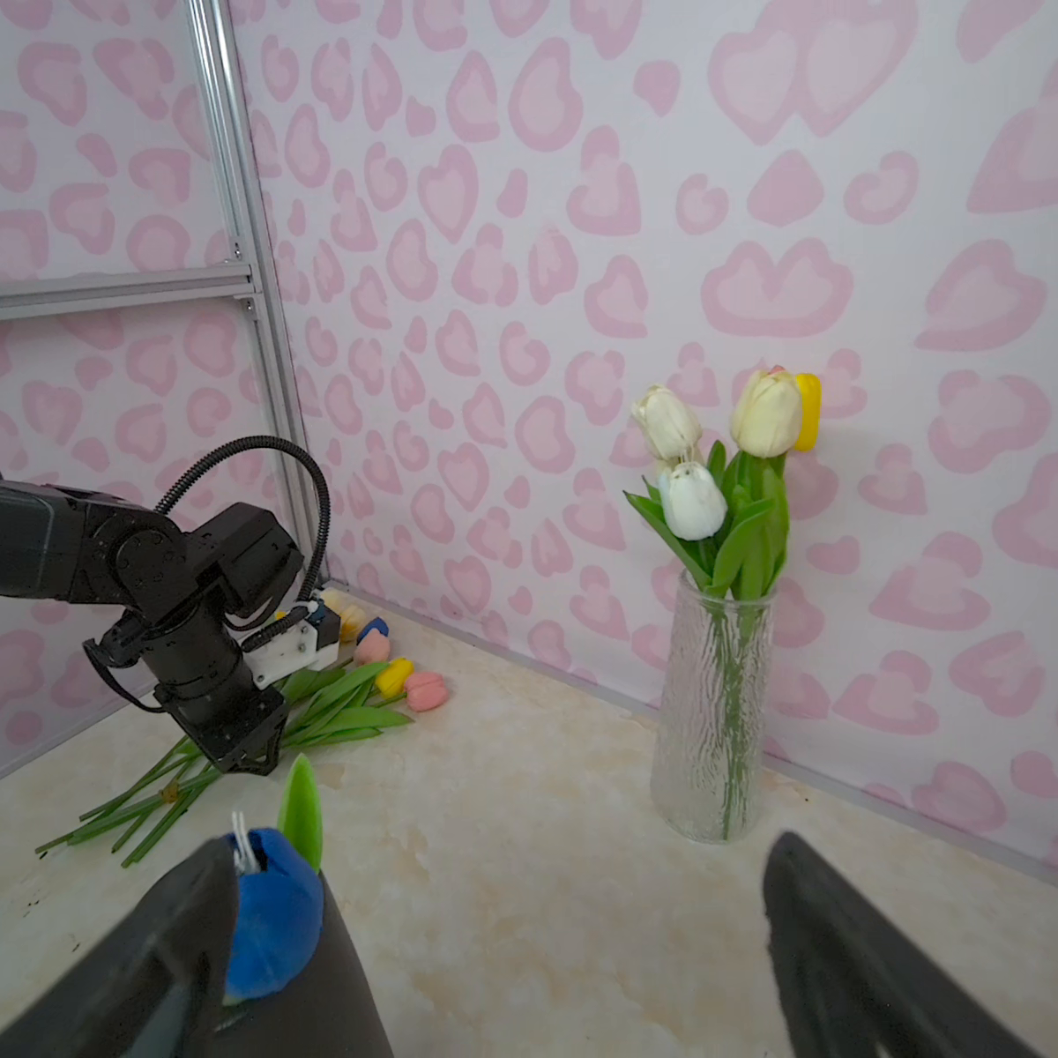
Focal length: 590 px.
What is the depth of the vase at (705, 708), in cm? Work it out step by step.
Actual size: about 7.1 cm
Endpoints: (661, 703), (762, 715)
Size in the image = sqrt((762 - 661)^2 + (715 - 703)^2) = 102 px
Distance = focal length * actual size / size in the image = 590 * 7.1 / 102 = 41.1 cm
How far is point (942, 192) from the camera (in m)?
0.364
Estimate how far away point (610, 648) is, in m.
0.630
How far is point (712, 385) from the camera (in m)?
0.481
